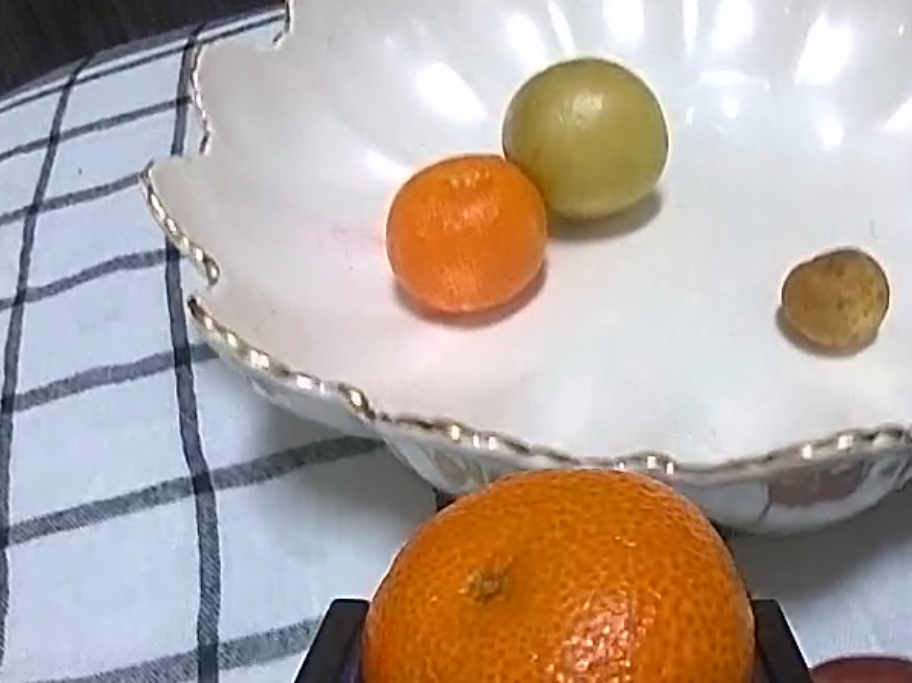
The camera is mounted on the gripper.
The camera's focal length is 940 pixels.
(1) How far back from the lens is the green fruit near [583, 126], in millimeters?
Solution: Roughly 256 millimeters.
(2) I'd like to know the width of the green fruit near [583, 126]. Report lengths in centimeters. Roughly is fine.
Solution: About 4 centimeters.
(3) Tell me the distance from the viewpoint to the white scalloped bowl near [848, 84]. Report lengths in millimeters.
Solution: Around 317 millimeters.
